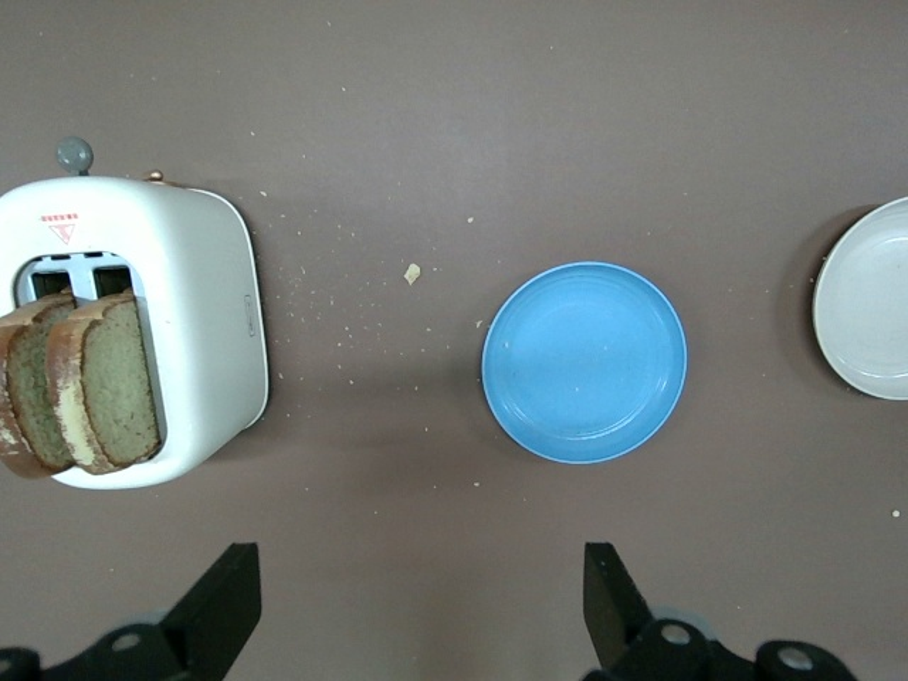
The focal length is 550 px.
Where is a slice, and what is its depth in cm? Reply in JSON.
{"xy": [100, 383], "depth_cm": 32.9}
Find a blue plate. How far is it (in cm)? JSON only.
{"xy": [585, 355], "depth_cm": 54.6}
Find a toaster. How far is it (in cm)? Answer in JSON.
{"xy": [92, 234], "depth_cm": 36.4}
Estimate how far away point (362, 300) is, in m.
0.537
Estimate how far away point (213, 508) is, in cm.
57.1
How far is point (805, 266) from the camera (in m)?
0.540
